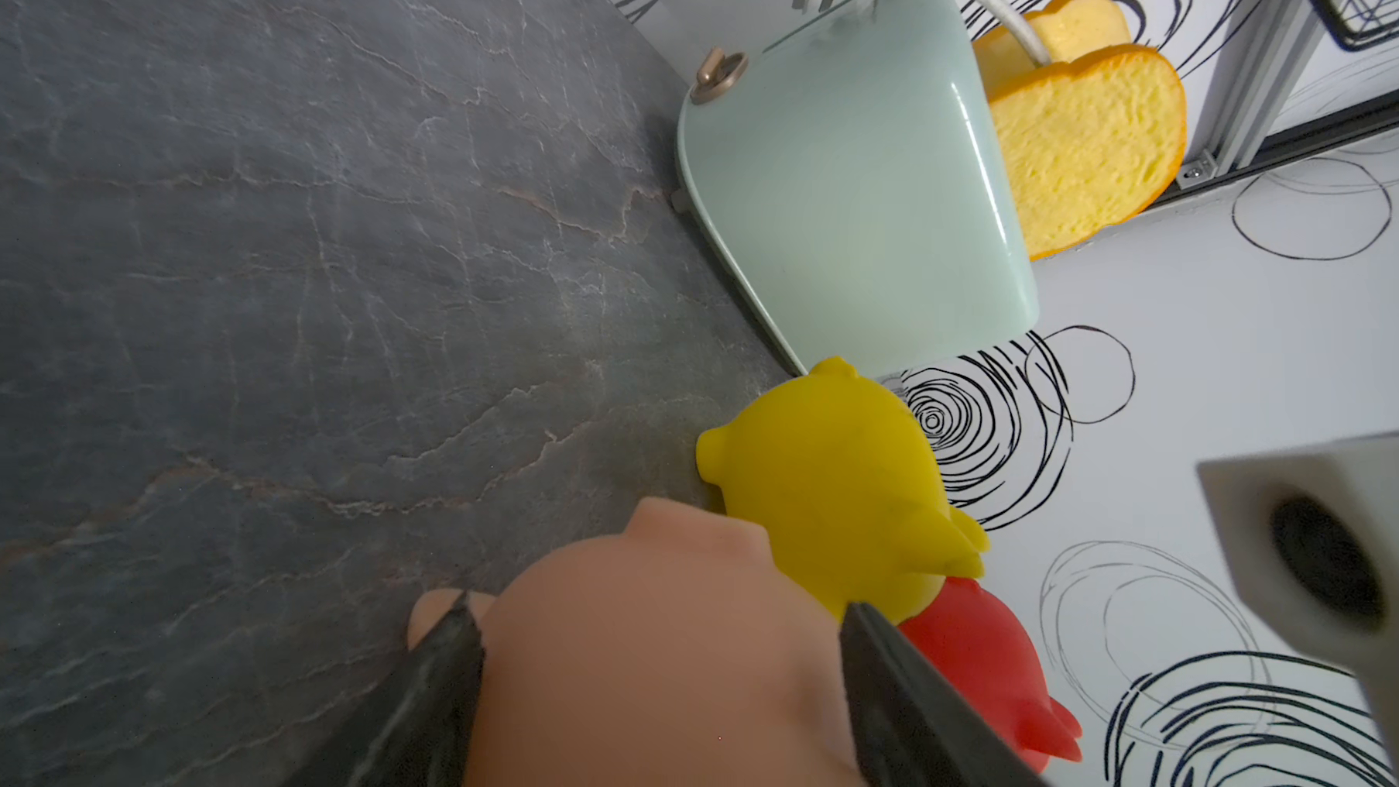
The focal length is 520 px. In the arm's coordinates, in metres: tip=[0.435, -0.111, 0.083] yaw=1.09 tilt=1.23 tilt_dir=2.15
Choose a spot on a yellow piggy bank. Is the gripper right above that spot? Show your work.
Yellow piggy bank: at (819, 462)
Spot straight below the gripper: (639, 622)
Offset right in the image ≈ 0.135 m
Offset up in the image ≈ 0.058 m
Image right, in the arm's axes = (cos(yaw), sin(yaw)) = (cos(1.09), sin(1.09)) = (0.462, 0.887)
Image up, in the arm's axes = (-sin(yaw), cos(yaw)) = (-0.887, 0.462)
Move = offset right · image right + offset up · image up = 0.135 · (0.462, 0.887) + 0.058 · (-0.887, 0.462) = (0.011, 0.147) m
Goal = tip + move = (0.435, -0.111) + (0.011, 0.147) = (0.446, 0.036) m
Distance to move = √(0.011² + 0.147²) = 0.147 m
Lined up (within 0.02 m)? 0.147 ≥ 0.02, so no
